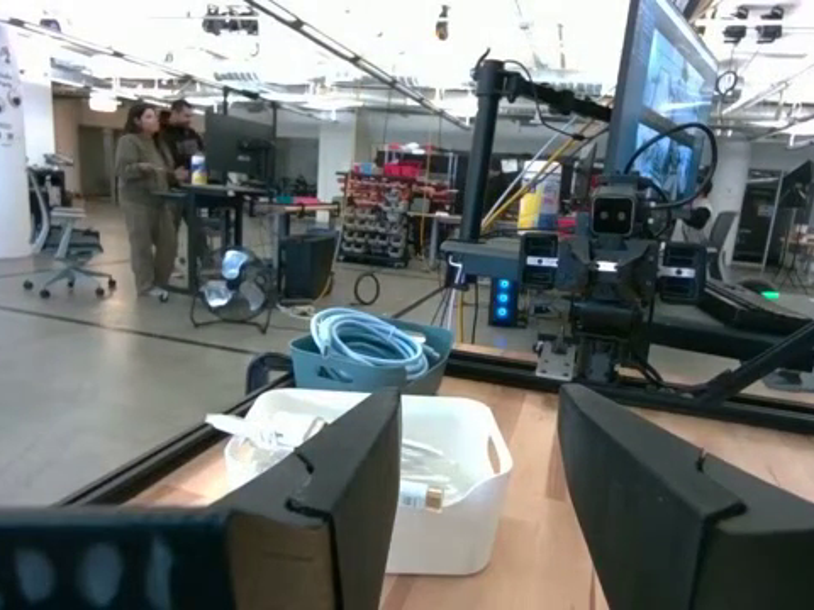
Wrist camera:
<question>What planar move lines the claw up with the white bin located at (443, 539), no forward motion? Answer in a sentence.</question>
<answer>In the wrist camera view, aligning the jaws with the white bin located at (443, 539) takes a move of 0.3 cm left and 21.2 cm down.</answer>
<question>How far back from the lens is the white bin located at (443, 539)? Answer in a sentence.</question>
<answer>The distance between the lens and the white bin located at (443, 539) is 36.4 cm.</answer>
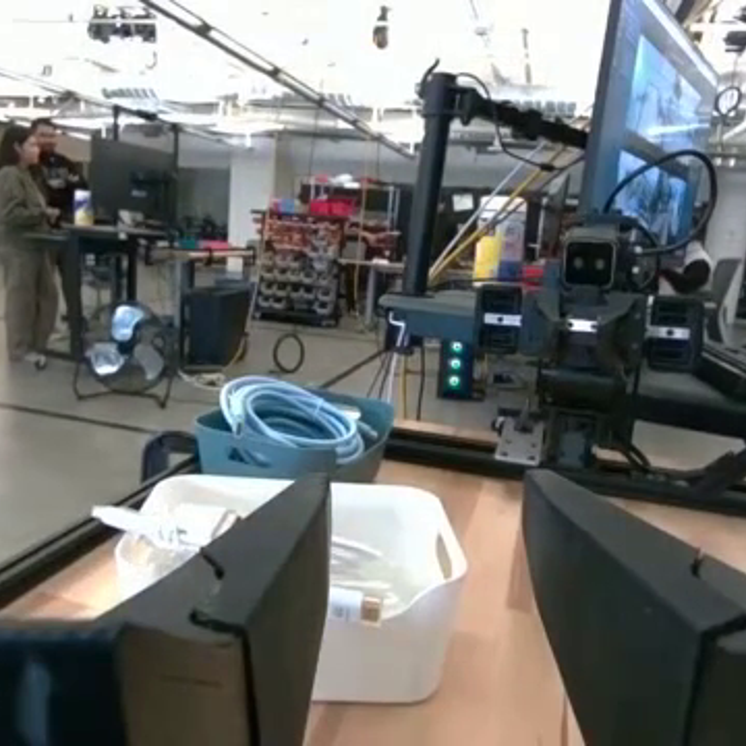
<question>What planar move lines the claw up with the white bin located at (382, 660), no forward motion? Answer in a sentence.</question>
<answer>In the wrist camera view, aligning the jaws with the white bin located at (382, 660) takes a move of 0.3 cm left and 21.0 cm down.</answer>
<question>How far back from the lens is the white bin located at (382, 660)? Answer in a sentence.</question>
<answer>The distance between the lens and the white bin located at (382, 660) is 36.2 cm.</answer>
